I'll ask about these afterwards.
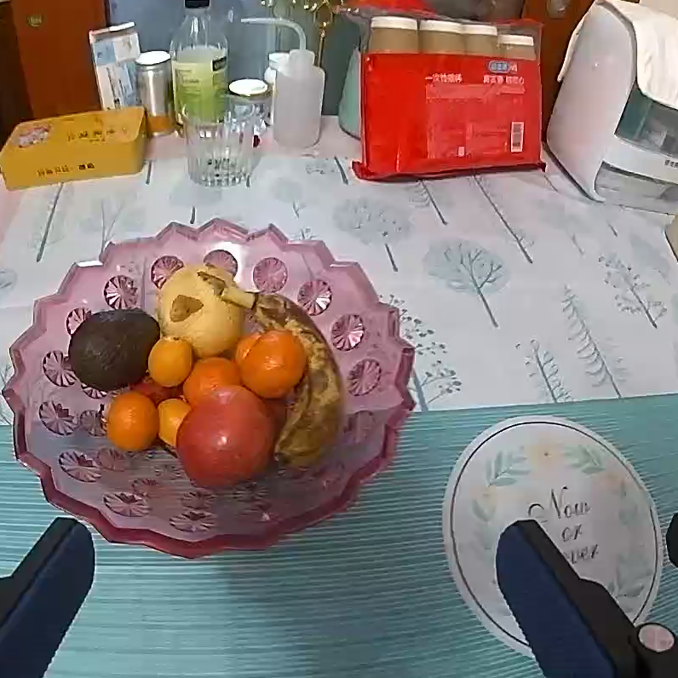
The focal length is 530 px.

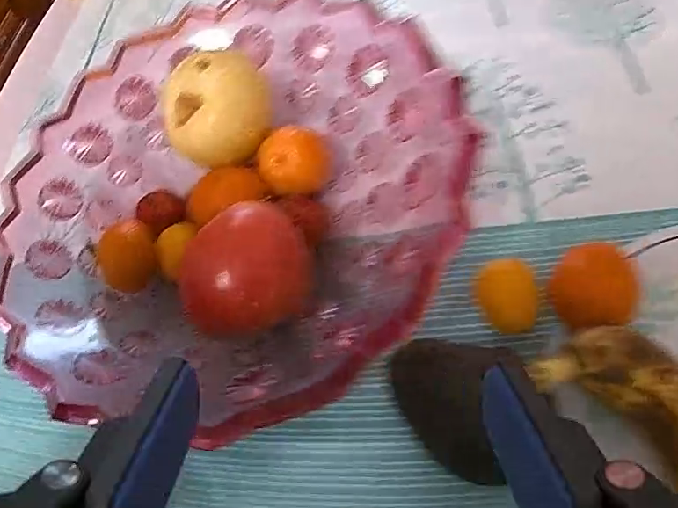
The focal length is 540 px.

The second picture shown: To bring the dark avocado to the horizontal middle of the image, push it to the left.
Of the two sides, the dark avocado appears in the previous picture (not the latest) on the left.
